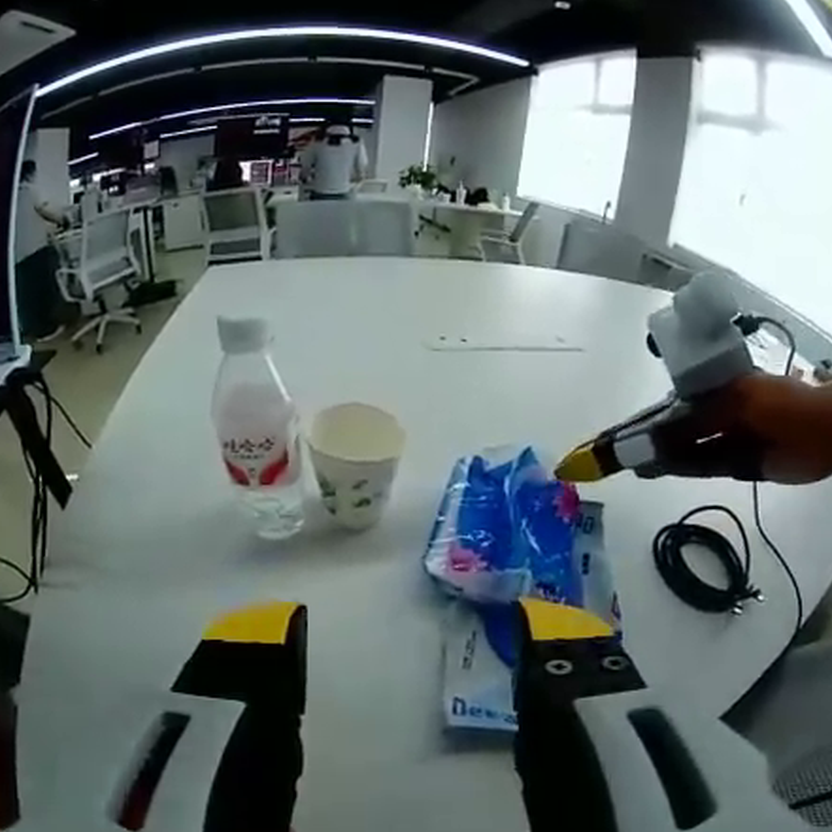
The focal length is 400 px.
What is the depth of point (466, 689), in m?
0.203
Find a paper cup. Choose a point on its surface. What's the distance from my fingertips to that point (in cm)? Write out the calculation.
Where the fingertips would meet: pixel (402, 586), depth ~ 12.4 cm
Paper cup: pixel (353, 440), depth ~ 31.1 cm
Forward = object depth - fingertip depth = 31.1 - 12.4 = 18.7 cm
Right of the fingertips ~ -4.2 cm
Down from the fingertips ~ -4.5 cm
Straight-line distance = sqrt(forward**2 + right**2 + down**2) = sqrt(18.7**2 + (-4.2)**2 + (-4.5)**2) = 19.7 cm
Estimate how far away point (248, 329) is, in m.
0.202
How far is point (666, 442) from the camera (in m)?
0.233
